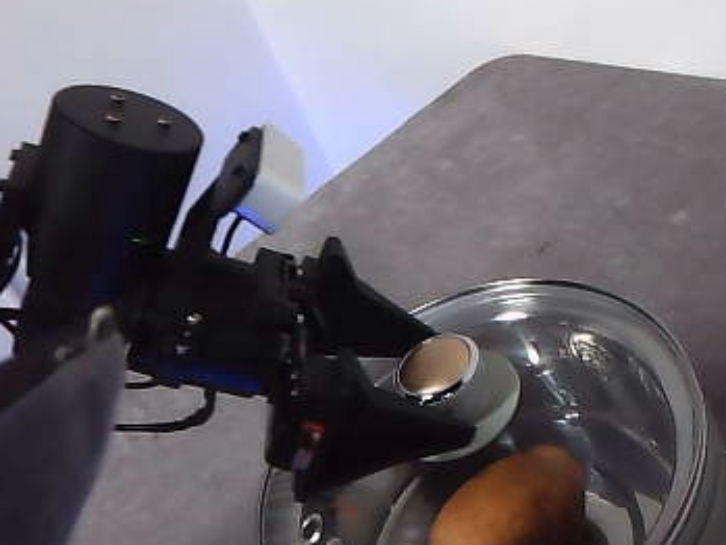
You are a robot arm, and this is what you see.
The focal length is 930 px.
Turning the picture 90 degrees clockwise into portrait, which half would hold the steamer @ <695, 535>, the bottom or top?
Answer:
bottom
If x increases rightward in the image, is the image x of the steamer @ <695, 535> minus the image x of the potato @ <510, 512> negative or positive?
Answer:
positive
